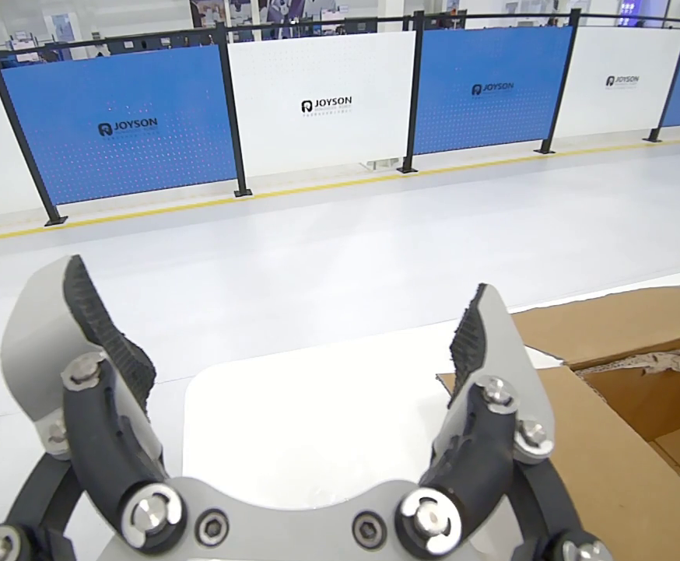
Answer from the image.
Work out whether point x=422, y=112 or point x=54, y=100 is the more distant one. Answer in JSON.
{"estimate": "point x=422, y=112"}
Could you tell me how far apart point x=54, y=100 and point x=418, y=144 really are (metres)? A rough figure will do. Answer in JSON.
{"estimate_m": 2.6}
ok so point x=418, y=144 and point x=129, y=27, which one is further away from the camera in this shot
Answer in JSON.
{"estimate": "point x=129, y=27"}
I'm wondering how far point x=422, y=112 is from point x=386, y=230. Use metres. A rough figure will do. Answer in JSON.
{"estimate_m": 1.3}
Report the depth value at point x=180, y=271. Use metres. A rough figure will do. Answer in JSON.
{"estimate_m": 1.9}
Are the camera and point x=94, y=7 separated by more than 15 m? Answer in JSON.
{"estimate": false}
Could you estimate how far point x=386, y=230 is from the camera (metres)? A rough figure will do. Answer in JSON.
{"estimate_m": 2.3}
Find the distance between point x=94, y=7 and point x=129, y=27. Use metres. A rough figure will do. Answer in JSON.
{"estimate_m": 0.8}
